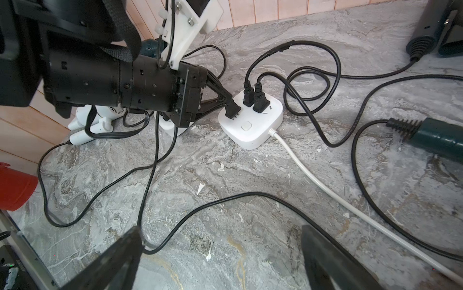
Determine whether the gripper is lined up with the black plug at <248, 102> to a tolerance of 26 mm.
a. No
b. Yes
a
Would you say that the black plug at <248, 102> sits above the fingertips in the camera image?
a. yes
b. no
a
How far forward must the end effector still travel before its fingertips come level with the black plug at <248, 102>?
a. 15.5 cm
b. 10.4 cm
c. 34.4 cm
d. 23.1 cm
d
